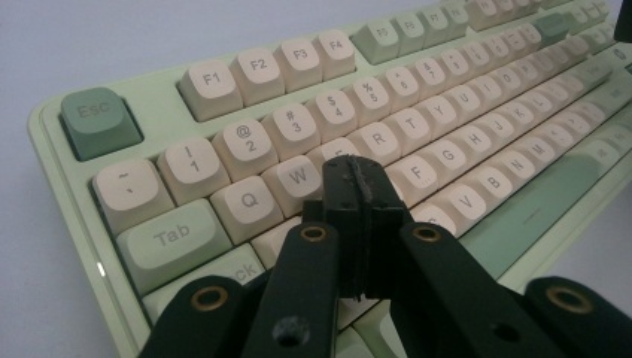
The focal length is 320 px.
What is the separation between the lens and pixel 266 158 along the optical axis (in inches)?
4.28

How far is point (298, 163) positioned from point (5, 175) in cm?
11.0

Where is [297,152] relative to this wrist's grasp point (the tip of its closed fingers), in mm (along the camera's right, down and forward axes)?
(-17, -11, 5)

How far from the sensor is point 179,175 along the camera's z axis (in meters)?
0.096

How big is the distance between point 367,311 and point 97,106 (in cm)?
9.9

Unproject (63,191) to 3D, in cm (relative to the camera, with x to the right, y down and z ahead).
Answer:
(-7.4, 0.4, 9.4)

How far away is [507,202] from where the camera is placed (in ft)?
0.434

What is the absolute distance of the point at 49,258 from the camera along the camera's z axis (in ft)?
0.357

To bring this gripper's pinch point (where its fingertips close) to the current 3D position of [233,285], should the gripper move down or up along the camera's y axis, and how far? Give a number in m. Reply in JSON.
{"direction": "down", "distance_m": 0.018}

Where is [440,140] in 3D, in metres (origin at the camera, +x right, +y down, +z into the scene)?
(0.052, -0.016, 0.135)

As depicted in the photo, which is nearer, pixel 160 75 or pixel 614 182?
pixel 160 75

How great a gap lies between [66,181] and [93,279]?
3.2cm

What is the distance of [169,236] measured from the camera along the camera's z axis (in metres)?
0.089

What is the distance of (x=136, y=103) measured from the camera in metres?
0.112

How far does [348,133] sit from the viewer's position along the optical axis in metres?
0.128

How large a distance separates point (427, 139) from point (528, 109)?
0.065 meters

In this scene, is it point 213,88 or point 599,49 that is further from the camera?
point 599,49

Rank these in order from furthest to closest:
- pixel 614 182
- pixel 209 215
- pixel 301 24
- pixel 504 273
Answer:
pixel 301 24
pixel 614 182
pixel 504 273
pixel 209 215

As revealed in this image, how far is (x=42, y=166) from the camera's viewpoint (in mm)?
98

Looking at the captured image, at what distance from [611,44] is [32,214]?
34.7 cm

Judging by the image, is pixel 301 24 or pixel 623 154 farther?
pixel 301 24

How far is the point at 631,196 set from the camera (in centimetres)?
18.5

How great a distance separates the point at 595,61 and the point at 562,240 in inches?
5.62

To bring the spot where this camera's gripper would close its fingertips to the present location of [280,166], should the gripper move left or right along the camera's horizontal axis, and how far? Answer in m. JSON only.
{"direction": "left", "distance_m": 0.022}

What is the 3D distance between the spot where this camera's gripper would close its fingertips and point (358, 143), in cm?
2.0

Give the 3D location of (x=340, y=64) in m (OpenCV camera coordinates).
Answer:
(0.010, -0.049, 0.139)

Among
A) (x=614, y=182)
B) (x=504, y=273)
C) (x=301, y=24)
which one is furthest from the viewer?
(x=301, y=24)
